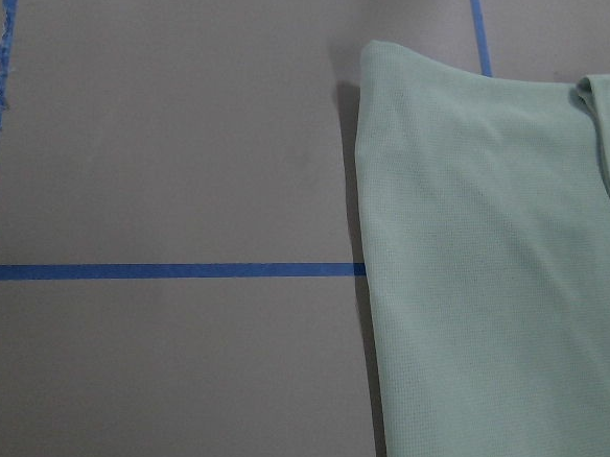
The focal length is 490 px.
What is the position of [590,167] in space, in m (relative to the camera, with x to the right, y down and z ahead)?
(0.254, -0.054, 0.432)

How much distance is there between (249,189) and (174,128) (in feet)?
0.236

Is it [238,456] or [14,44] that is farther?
[14,44]

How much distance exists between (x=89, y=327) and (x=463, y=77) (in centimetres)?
36.0

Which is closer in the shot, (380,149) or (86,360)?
(86,360)

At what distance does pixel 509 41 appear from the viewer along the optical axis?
0.458 m

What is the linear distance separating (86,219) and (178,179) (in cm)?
6.8

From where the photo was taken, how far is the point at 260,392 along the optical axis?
0.327m

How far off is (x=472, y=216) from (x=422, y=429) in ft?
0.554

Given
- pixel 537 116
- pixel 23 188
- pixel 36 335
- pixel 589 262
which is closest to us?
pixel 36 335

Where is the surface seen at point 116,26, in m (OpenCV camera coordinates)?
(-0.147, -0.157, 0.378)

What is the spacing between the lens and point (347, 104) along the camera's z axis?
40.2cm

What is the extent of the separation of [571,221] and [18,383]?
1.419ft

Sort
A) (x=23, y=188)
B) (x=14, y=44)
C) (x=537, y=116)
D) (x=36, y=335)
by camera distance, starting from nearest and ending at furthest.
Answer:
(x=36, y=335)
(x=23, y=188)
(x=14, y=44)
(x=537, y=116)

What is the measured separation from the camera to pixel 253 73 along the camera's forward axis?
1.285ft

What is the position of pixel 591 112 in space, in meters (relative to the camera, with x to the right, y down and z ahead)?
(0.264, -0.107, 0.448)

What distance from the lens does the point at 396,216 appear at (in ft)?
1.237

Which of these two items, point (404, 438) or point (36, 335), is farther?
point (404, 438)

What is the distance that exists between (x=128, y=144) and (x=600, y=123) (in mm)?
410

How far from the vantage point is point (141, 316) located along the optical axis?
1.064 feet

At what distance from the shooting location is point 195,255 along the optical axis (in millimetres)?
343

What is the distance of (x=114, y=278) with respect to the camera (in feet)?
1.074

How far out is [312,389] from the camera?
33.4 cm
